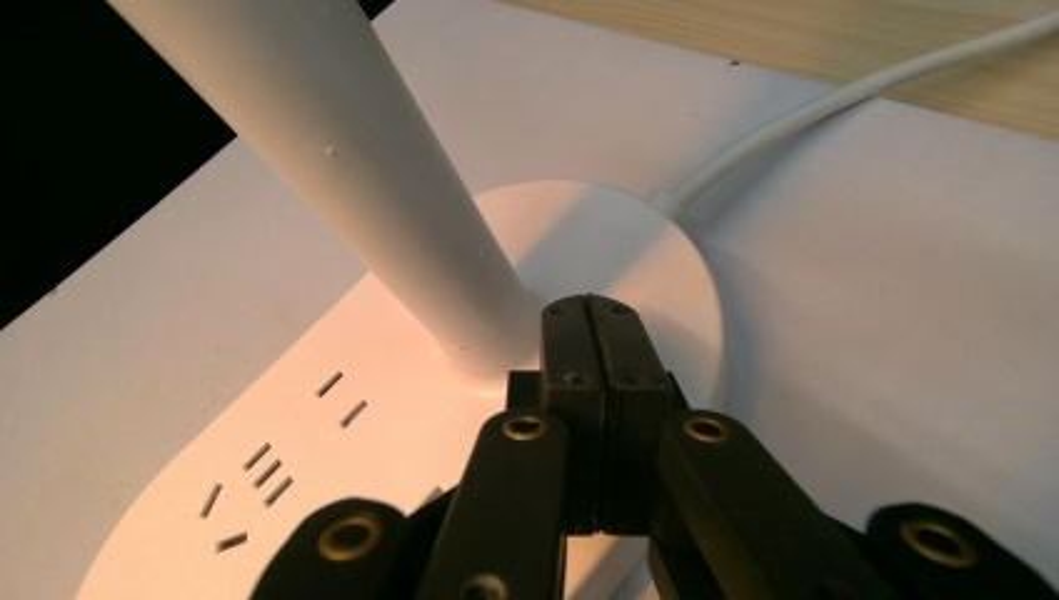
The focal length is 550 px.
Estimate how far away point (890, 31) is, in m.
0.214
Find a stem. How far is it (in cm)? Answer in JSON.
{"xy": [348, 151], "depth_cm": 7.2}
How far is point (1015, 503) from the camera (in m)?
0.107
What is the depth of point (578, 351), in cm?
8.3
